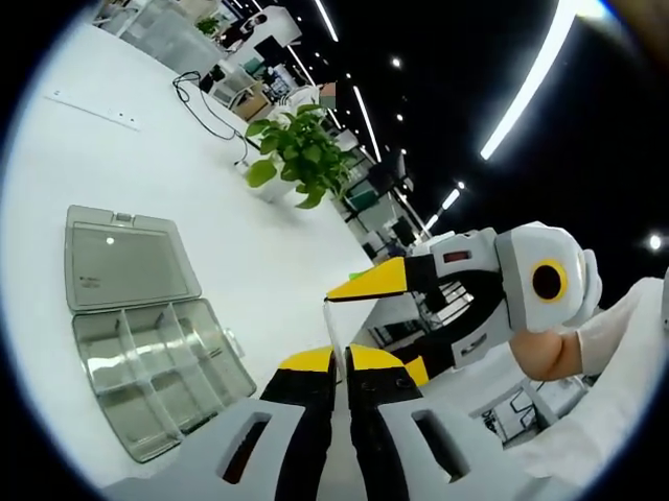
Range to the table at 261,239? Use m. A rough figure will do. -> It's 0.49 metres away.
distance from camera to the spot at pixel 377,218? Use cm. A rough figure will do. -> 547 centimetres from the camera.
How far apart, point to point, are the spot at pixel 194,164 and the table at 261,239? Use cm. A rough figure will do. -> It comes to 24 centimetres.
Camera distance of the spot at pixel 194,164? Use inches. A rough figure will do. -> 15 inches from the camera.
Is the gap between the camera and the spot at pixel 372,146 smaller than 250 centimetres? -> nope
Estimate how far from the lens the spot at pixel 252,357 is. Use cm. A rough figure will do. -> Maybe 26 centimetres.
